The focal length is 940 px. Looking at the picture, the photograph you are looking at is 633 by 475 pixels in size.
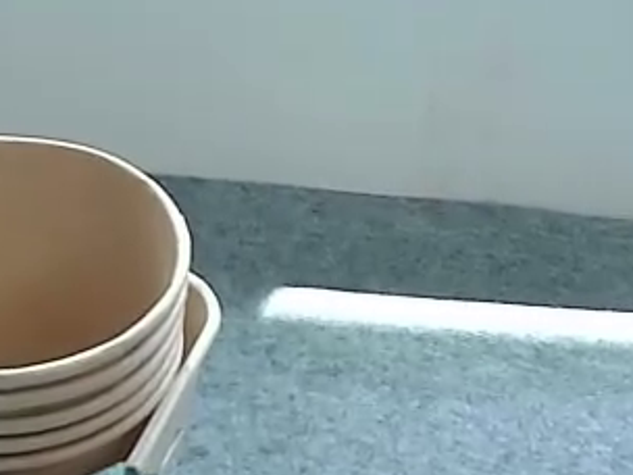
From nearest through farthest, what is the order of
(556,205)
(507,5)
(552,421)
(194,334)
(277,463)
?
(194,334), (277,463), (552,421), (507,5), (556,205)

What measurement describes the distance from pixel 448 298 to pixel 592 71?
6.01 inches

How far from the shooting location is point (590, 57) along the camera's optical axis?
0.541 m

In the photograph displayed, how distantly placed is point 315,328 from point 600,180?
23.0 centimetres

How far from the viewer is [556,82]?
1.796ft

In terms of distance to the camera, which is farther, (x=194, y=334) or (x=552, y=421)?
(x=552, y=421)

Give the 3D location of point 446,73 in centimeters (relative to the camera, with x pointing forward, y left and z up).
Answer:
(53.4, -7.0, 8.8)

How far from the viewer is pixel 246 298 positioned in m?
0.465

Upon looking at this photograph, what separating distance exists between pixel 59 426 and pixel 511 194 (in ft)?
1.522

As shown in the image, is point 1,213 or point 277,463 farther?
point 277,463

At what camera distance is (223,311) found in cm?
45.3

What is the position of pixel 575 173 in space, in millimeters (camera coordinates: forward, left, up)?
(589, -153, 37)

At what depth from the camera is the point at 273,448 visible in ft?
1.276

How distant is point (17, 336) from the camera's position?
222 mm

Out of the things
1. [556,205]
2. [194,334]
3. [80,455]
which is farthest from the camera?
[556,205]

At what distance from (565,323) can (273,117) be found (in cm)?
19.1

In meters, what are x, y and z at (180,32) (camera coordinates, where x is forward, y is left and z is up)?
(0.493, 0.071, 0.106)

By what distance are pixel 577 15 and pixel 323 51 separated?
133mm

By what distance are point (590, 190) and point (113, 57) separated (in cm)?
29.8

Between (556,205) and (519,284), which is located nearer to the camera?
(519,284)

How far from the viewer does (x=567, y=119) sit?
565 millimetres

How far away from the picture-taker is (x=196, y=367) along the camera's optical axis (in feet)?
0.633

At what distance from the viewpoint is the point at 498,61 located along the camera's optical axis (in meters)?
0.534
